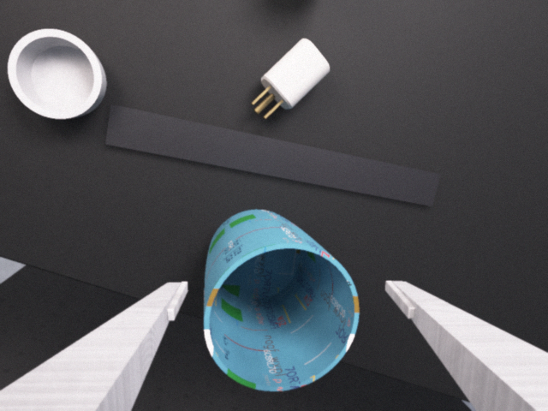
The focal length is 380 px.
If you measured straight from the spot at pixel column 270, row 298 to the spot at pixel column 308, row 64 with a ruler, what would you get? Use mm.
180 millimeters
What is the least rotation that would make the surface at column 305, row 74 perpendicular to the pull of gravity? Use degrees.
1°
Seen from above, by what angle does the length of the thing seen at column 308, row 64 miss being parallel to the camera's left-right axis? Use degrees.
43°
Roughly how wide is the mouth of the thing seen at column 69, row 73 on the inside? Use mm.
45 millimeters
